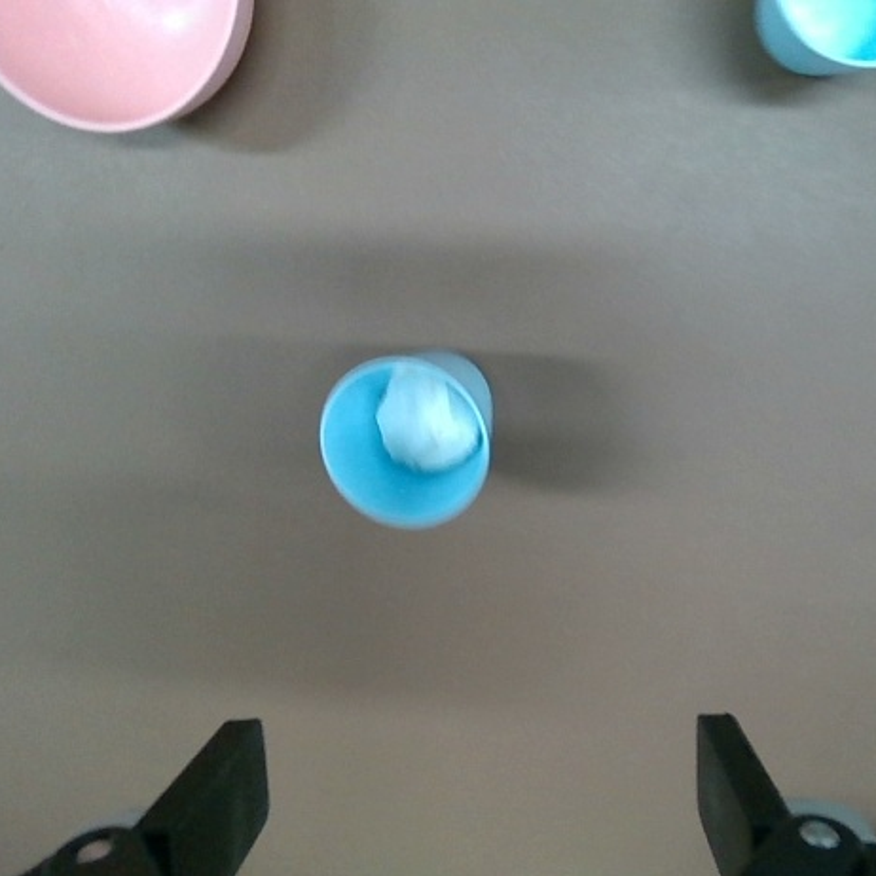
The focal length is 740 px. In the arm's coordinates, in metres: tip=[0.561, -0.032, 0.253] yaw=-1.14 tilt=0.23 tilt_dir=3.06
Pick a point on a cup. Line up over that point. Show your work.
Cup: pixel (395, 493)
Spot straight below the gripper: (559, 423)
Gap right in the image ~ -0.078 m
Gap up in the image ~ -0.024 m
Image right, in the arm's axes = (cos(yaw), sin(yaw)) = (cos(-1.14), sin(-1.14)) = (0.418, -0.909)
Image up, in the arm's axes = (-sin(yaw), cos(yaw)) = (0.909, 0.418)
Move = gap right * image right + gap up * image up = -0.078 * (0.418, -0.909) + (-0.024) * (0.909, 0.418) = (-0.054, 0.061) m
New position = tip + move = (0.561, -0.032) + (-0.054, 0.061) = (0.507, 0.029) m
Length of the move = sqrt((-0.054)**2 + 0.061**2) = 0.081 m
Already lined up (within 0.02 m)? 0.081 >= 0.02, so no
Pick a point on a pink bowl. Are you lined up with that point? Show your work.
Pink bowl: pixel (95, 65)
Spot straight below the gripper: (559, 423)
Gap right in the image ~ -0.222 m
Gap up in the image ~ 0.179 m
Image right, in the arm's axes = (cos(yaw), sin(yaw)) = (cos(-1.14), sin(-1.14)) = (0.418, -0.909)
Image up, in the arm's axes = (-sin(yaw), cos(yaw)) = (0.909, 0.418)
Move = gap right * image right + gap up * image up = -0.222 * (0.418, -0.909) + 0.179 * (0.909, 0.418) = (0.070, 0.277) m
New position = tip + move = (0.561, -0.032) + (0.070, 0.277) = (0.631, 0.245) m
Length of the move = sqrt(0.070**2 + 0.277**2) = 0.286 m
Lined up (within 0.02 m)? 0.286 >= 0.02, so no
